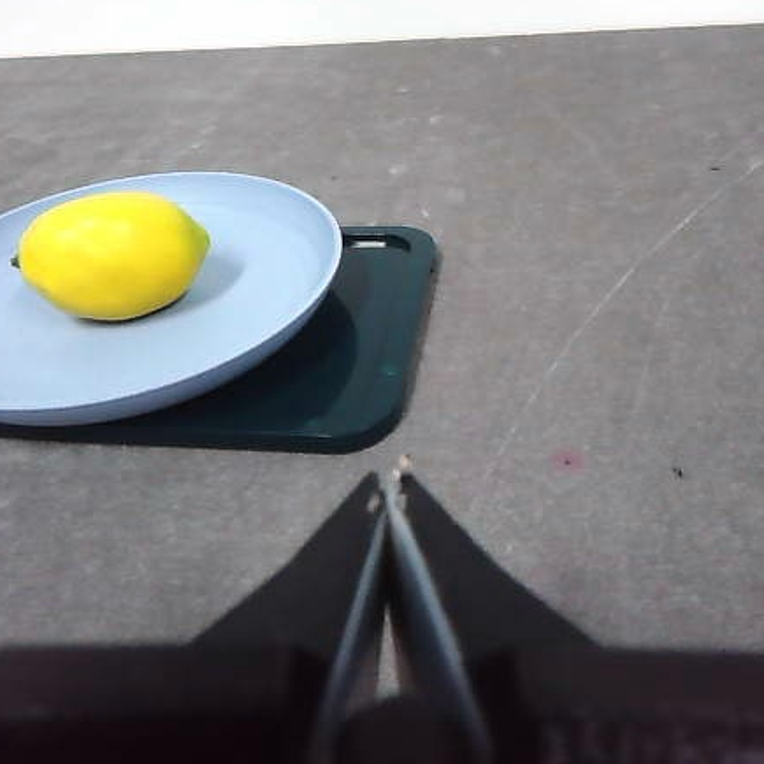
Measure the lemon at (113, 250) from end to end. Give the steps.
Real size ≈ 6.4 cm
Endpoints: (65, 311), (157, 196)
Size in pixels = sqrt((157 - 65)^2 + (311 - 196)^2) = 147 px
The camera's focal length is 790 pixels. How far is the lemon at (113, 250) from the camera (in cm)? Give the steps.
Depth = focal length * real size / size in pixels = 790 * 6.4 / 147 = 34.4 cm
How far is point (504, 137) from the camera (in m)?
0.516
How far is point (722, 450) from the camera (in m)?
0.279
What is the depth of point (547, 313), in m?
0.353
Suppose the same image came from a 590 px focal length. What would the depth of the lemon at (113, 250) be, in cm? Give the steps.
Depth = focal length * real size / size in pixels = 590 * 6.4 / 147 = 25.7 cm
